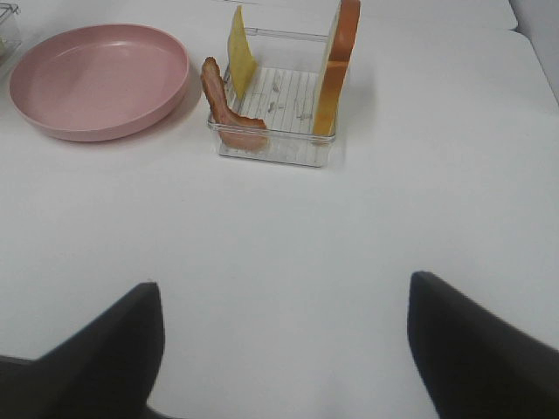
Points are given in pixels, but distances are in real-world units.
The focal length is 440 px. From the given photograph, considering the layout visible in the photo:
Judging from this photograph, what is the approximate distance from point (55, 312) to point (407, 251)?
1.002 feet

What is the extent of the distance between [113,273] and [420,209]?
0.293 metres

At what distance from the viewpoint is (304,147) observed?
1.475 ft

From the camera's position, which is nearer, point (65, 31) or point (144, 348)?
point (144, 348)

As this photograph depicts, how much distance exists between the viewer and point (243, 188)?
17.51 inches

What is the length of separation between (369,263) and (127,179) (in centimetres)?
25.5

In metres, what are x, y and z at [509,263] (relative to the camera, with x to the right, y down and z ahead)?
(0.207, 0.063, 0.399)

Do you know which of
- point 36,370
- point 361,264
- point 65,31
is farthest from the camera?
point 65,31

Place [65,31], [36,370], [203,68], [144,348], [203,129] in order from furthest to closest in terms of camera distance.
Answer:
[65,31]
[203,129]
[203,68]
[144,348]
[36,370]

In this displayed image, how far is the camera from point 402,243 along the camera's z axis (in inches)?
16.07

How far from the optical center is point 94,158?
46.4 cm

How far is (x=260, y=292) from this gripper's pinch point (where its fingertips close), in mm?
258

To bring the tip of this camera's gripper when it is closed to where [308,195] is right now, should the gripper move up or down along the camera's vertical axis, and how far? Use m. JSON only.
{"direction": "up", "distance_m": 0.029}

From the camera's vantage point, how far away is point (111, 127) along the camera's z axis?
1.493 feet

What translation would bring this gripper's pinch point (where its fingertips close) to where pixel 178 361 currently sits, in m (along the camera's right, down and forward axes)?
(-0.077, 0.097, 0.215)

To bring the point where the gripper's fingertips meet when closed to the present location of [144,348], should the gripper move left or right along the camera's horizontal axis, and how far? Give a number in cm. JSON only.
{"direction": "left", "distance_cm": 3.2}

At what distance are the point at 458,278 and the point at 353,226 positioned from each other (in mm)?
102

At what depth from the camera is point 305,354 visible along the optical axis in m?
0.341

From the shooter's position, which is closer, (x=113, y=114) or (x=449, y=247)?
(x=449, y=247)

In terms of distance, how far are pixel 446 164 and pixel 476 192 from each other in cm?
4.4

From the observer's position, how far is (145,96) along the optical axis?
0.523 metres

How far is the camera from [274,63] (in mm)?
575

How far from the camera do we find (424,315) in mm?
109

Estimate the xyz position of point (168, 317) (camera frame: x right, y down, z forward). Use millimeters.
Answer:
(-91, 101, 357)

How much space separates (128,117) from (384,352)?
36.5 cm

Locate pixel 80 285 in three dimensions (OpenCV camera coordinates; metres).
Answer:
(-0.169, 0.078, 0.373)
